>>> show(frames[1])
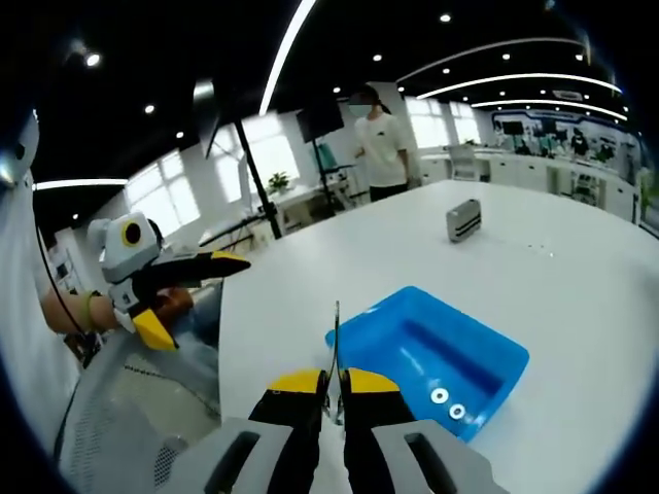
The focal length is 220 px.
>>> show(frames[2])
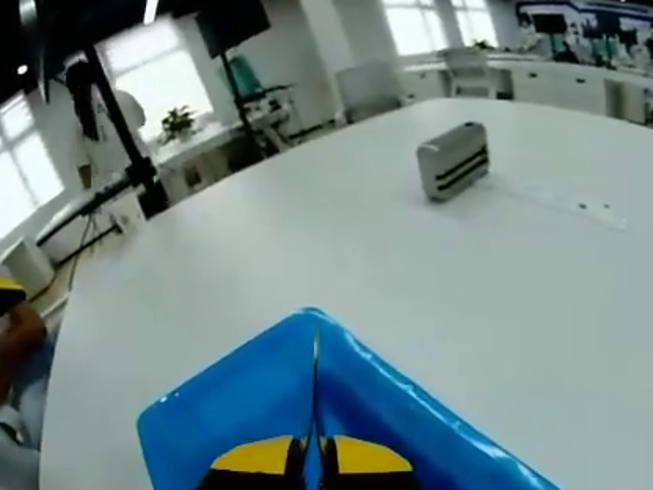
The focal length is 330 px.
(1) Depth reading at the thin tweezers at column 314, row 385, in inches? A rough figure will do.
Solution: 7
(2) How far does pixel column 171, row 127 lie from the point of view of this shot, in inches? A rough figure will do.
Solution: 107
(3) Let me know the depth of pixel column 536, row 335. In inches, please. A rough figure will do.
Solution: 7
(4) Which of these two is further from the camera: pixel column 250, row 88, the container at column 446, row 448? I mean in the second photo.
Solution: pixel column 250, row 88
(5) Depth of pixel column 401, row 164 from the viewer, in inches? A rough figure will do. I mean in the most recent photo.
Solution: 20
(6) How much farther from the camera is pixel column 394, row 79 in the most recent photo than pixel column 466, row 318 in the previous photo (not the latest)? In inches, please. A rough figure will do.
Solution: 90
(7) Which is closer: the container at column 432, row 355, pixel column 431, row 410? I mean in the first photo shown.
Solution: pixel column 431, row 410
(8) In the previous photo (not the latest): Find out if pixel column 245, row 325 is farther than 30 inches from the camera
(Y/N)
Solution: N
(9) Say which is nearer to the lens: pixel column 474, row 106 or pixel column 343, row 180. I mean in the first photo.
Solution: pixel column 343, row 180
